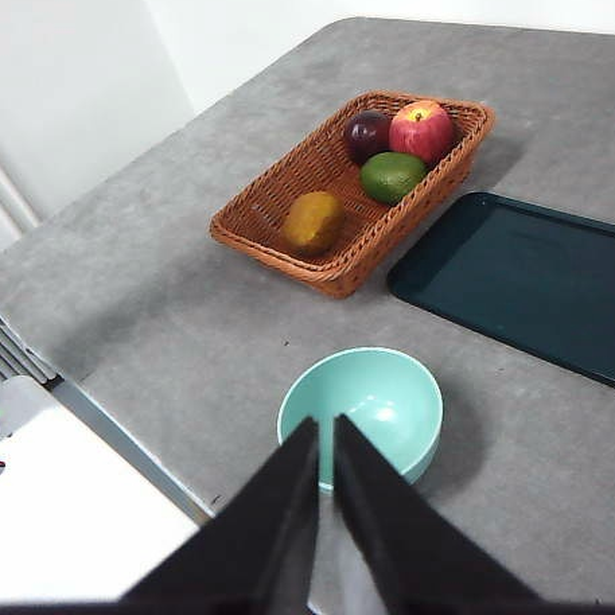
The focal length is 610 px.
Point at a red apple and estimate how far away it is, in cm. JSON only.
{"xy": [421, 127], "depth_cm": 63.6}
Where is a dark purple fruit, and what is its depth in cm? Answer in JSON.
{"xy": [368, 129], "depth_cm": 67.5}
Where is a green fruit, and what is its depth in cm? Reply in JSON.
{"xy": [388, 174], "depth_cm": 62.6}
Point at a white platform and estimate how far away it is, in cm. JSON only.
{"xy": [67, 526], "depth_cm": 49.7}
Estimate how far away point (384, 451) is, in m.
0.461
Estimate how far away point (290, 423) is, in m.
0.446
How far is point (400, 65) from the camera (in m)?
0.910
